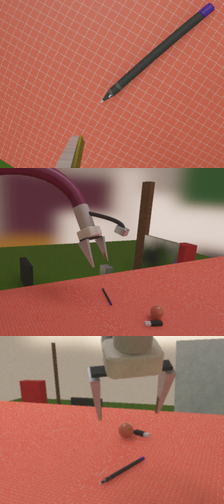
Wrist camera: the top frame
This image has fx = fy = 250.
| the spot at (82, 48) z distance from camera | 223 millimeters |
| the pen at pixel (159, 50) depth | 207 millimeters |
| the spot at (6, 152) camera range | 263 millimeters |
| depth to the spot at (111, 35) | 217 millimeters |
